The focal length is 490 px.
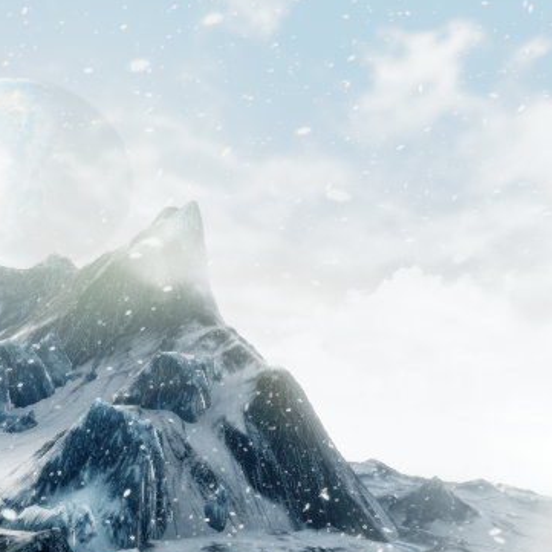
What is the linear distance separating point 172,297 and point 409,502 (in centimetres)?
2972

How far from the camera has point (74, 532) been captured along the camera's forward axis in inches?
751

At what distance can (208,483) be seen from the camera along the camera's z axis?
2757 centimetres

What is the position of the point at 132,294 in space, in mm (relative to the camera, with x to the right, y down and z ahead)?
(-15499, 2182, 50818)

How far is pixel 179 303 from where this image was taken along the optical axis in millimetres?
50713

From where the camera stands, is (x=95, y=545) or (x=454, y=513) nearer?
(x=95, y=545)

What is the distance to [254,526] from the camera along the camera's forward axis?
86.0ft

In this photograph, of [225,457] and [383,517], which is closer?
[225,457]

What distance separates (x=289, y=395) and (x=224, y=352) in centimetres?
845

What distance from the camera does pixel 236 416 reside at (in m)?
33.8

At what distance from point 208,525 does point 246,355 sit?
18843 millimetres

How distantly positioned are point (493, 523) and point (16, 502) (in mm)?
35695

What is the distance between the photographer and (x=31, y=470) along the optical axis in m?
22.9

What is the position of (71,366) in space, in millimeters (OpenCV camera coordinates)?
(-18494, 8260, 42257)

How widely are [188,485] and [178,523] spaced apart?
9.58ft

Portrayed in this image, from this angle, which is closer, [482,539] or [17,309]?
[482,539]

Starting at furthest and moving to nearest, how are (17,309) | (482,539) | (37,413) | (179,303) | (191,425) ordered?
(17,309), (179,303), (482,539), (37,413), (191,425)

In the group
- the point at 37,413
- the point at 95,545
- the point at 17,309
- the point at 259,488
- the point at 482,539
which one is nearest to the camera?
the point at 95,545

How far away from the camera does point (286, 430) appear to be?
34290mm

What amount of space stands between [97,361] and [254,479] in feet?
66.4

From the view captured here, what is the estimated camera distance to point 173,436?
29884 mm

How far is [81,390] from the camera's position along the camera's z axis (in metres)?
38.3

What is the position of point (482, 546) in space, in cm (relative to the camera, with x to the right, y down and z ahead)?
(1414, 1900, 3522)
